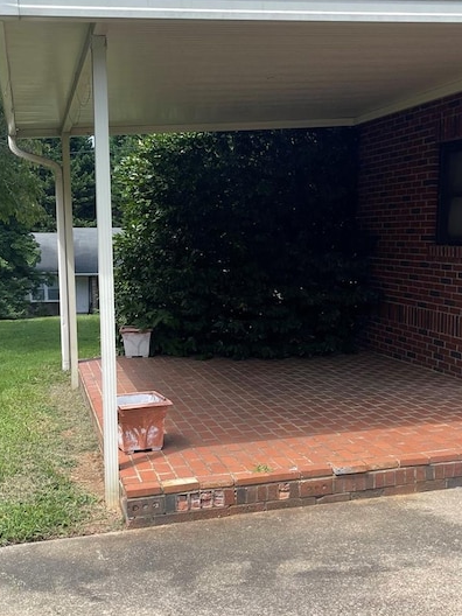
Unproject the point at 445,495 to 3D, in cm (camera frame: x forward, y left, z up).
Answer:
(410, -133, -116)

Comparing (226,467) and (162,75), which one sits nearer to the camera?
(226,467)

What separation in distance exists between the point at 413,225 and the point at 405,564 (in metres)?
4.69

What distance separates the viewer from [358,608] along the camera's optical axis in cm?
282

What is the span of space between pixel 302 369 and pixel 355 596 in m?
4.39

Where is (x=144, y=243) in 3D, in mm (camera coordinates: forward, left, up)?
(8532, 1096, 813)

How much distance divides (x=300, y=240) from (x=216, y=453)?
4315mm

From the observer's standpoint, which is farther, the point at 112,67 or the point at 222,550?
the point at 112,67

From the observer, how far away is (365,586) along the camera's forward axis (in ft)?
9.88

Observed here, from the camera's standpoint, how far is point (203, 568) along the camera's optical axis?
319 cm

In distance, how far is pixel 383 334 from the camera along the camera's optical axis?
7.88 m

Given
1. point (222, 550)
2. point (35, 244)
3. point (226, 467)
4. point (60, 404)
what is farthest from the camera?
point (35, 244)

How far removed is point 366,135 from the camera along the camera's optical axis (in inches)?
322

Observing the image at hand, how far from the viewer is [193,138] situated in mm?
8397

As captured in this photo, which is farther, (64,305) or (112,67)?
(64,305)

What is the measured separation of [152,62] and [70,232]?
2.76m

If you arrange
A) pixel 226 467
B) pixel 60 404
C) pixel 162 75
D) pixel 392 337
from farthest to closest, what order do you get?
pixel 392 337
pixel 60 404
pixel 162 75
pixel 226 467

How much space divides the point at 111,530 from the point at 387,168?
5510 millimetres

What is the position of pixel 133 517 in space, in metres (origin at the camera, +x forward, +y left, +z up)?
(3.67, 0.54, -1.16)

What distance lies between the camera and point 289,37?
13.3 ft

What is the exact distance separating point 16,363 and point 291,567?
644 cm

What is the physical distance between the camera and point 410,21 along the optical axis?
12.0 feet

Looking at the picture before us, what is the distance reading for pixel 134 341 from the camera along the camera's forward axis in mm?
7982
